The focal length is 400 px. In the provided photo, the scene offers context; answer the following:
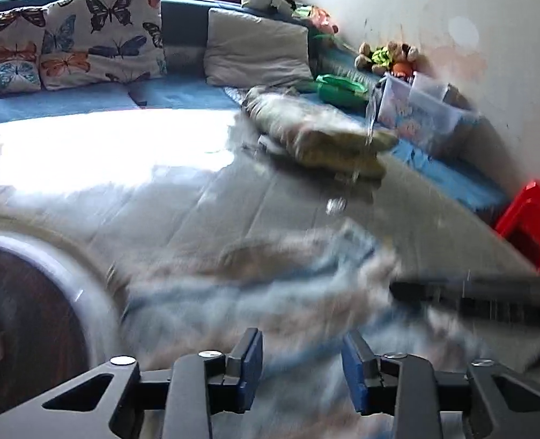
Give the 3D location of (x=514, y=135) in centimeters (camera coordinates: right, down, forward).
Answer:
(109.0, -39.7, 153.0)

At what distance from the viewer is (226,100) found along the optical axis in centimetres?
166.8

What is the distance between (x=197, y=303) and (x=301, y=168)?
0.988 feet

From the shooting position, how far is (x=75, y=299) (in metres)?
0.247

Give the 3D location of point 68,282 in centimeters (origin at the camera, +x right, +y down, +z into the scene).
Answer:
(-14.4, 4.3, 25.7)

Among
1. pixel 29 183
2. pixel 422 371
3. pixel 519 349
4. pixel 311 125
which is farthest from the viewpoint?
pixel 311 125

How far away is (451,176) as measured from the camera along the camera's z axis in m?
1.490

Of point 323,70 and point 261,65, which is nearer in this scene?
point 261,65

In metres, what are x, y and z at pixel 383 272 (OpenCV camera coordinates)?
(0.086, 0.040, 0.295)

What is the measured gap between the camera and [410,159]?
153.8 centimetres

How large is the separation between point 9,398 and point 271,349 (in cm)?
15.8

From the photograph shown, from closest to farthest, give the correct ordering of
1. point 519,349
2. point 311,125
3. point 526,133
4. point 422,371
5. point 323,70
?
point 422,371
point 519,349
point 311,125
point 526,133
point 323,70

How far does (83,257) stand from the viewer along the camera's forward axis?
280 mm

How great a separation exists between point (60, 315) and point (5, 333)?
1.63 inches

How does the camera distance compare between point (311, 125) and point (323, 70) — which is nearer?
point (311, 125)

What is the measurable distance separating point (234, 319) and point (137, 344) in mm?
58

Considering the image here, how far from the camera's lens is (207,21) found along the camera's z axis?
1.859 m

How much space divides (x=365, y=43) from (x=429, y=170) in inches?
39.04

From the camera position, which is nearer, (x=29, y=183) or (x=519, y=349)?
(x=519, y=349)

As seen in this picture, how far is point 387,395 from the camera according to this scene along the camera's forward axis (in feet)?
0.313

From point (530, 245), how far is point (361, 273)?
4.262ft

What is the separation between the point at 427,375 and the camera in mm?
88

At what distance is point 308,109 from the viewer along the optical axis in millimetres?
584
